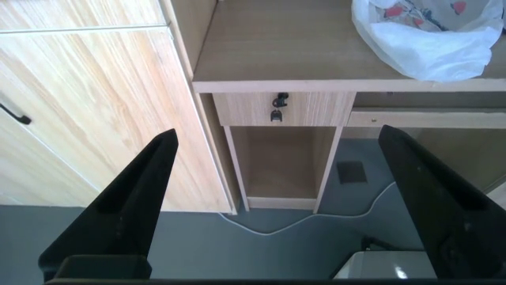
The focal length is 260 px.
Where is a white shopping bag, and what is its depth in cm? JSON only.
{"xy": [432, 36], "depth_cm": 45.4}
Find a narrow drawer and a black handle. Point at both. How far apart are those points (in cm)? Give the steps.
Narrow drawer: at (315, 109), depth ~ 57.0 cm
Black handle: at (24, 119), depth ~ 58.2 cm
Gap across the image ~ 65.6 cm
Depth gap = 58.2 - 57.0 = 1.2 cm
Straight-line distance = sqrt(gap across the image**2 + depth gap**2) = sqrt(65.6**2 + 1.2**2) = 65.6 cm
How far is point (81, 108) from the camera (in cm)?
55.5
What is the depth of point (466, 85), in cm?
50.8
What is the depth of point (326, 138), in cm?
78.8
